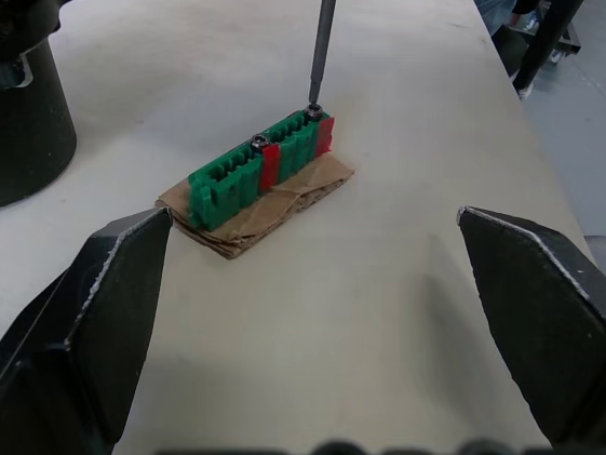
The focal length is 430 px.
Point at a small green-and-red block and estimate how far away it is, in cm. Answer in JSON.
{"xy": [226, 185], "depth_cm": 10.1}
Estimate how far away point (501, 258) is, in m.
0.08
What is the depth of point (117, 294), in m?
0.07
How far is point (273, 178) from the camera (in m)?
0.12
